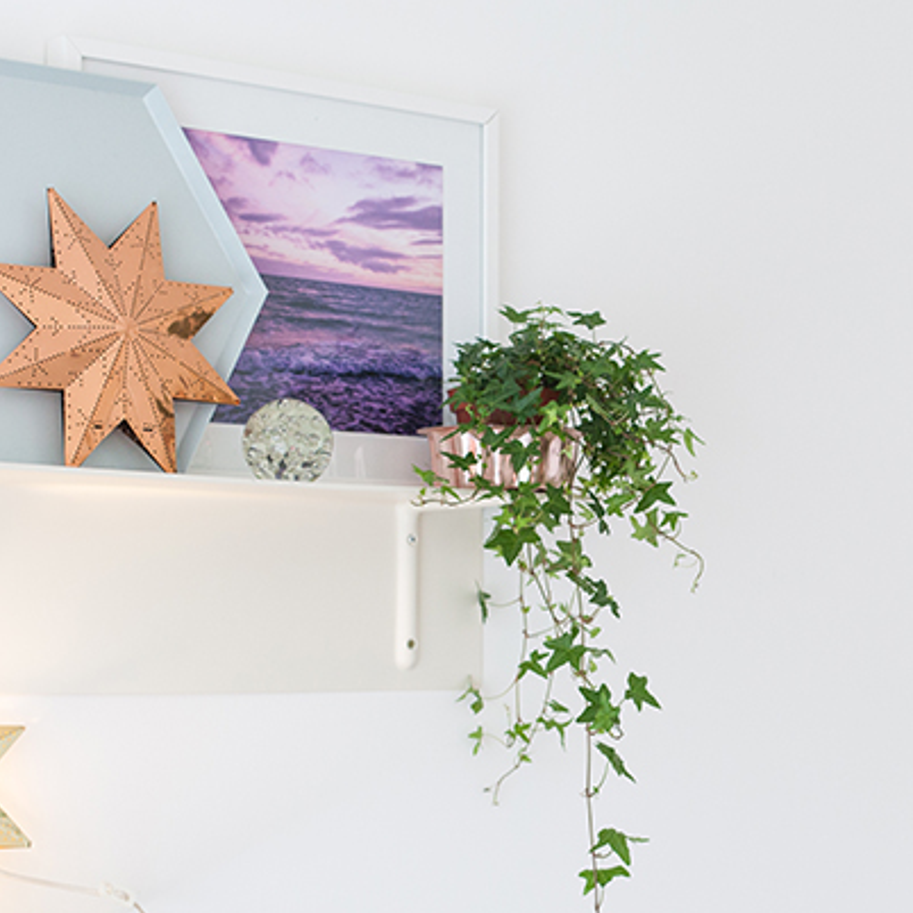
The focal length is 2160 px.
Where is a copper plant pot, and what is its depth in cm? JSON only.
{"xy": [498, 462], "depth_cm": 204.9}
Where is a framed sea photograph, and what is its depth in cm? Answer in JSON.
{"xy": [339, 241], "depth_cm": 213.8}
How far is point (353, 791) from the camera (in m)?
2.15
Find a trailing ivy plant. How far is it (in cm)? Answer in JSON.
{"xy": [557, 553], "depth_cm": 220.9}
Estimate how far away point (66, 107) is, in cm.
198.7
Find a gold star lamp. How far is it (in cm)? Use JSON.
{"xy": [110, 334], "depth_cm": 197.0}
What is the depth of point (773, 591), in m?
2.44
